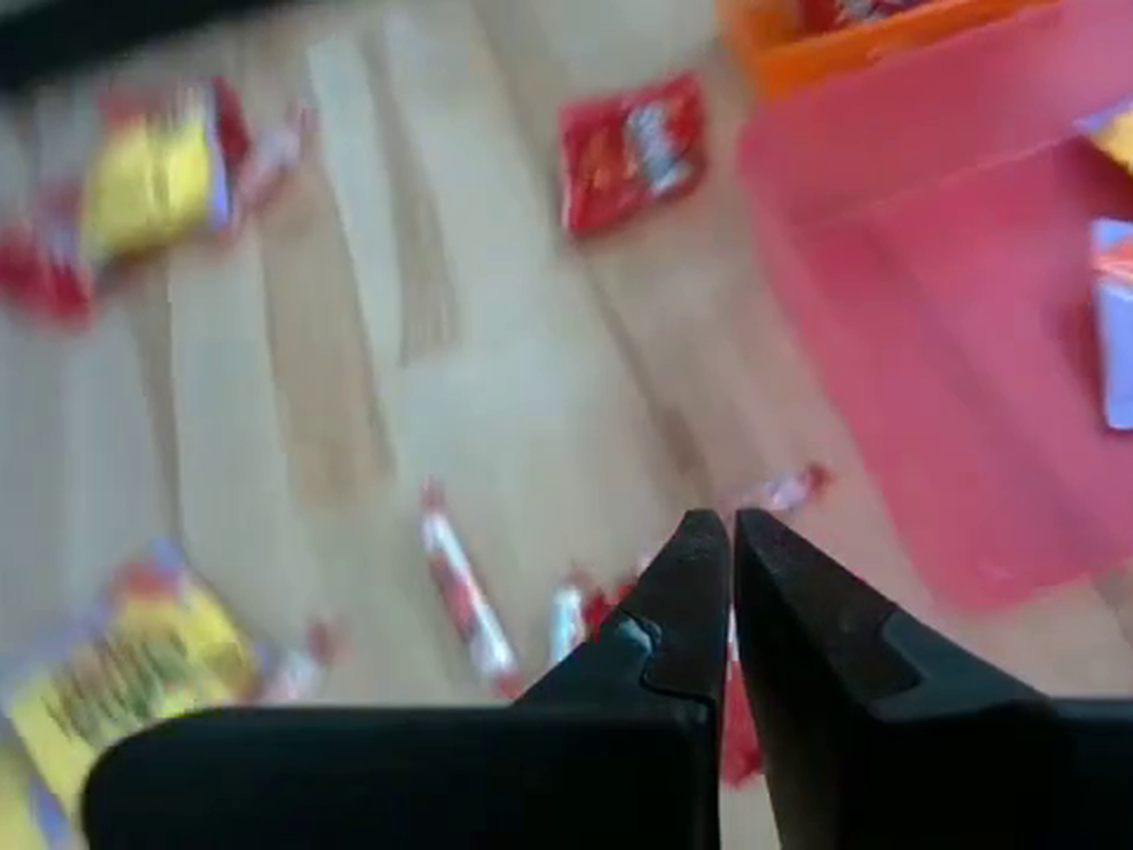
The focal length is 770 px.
(1) Measured side to side, is the red packet seen at (631, 133) larger than 3 cm? True or false?
Solution: true
